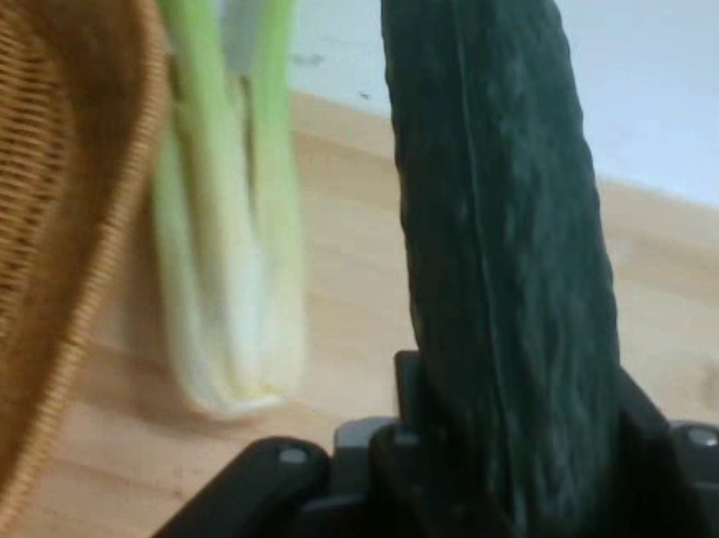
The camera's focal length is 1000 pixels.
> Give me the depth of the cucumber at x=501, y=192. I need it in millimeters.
That's 139 mm.
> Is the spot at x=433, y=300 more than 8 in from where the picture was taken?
nope
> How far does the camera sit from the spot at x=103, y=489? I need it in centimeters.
Somewhere near 39.5 cm.
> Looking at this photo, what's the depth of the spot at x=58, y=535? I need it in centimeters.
About 38.9 cm from the camera.
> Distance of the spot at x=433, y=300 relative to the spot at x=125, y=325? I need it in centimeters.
About 28.9 cm apart.
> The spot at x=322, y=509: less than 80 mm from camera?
nope
